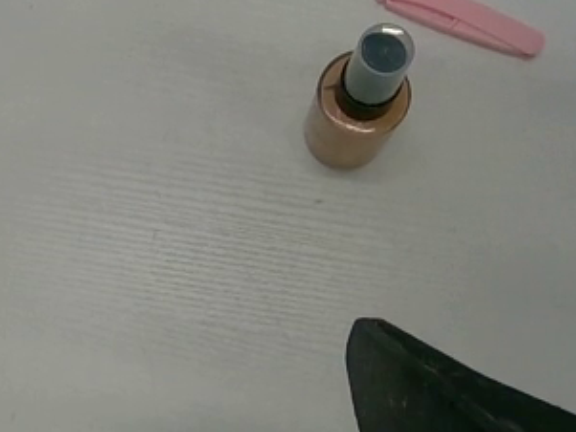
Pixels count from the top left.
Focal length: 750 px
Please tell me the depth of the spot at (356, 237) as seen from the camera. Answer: Roughly 34.2 centimeters.
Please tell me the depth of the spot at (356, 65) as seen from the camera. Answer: Roughly 26.4 centimeters.
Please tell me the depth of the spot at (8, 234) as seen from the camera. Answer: Roughly 32.8 centimeters.
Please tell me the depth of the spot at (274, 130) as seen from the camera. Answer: Roughly 34.8 centimeters.
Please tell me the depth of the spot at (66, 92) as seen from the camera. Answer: Roughly 34.3 centimeters.
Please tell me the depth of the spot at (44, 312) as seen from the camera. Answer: Roughly 32.3 centimeters.
